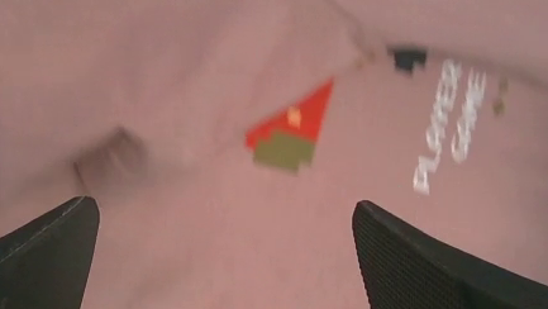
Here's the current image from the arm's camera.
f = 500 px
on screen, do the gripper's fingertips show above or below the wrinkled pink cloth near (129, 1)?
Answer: The gripper's fingertips appear below the wrinkled pink cloth near (129, 1) in the photo.
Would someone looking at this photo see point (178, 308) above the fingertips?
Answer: No.
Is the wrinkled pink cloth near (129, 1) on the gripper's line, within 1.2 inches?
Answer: no
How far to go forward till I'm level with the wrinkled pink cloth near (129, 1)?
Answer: Still 13.0 centimeters.
